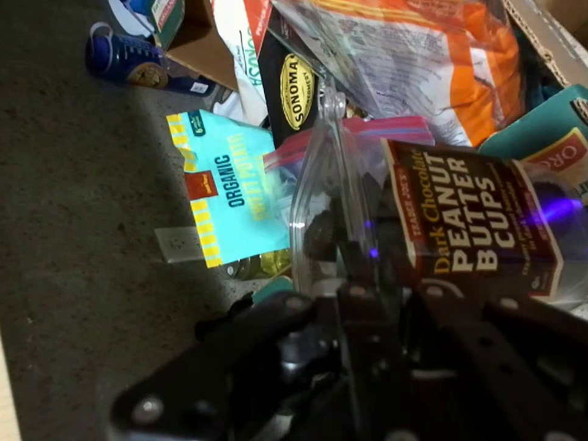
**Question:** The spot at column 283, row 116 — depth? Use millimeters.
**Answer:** ~584 millimeters

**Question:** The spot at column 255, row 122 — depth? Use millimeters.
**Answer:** ~734 millimeters

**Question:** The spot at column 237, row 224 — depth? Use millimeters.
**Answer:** ~593 millimeters

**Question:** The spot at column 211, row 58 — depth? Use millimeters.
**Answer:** ~765 millimeters

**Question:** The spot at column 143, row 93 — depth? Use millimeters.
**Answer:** ~1000 millimeters

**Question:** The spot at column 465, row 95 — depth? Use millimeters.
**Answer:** ~348 millimeters

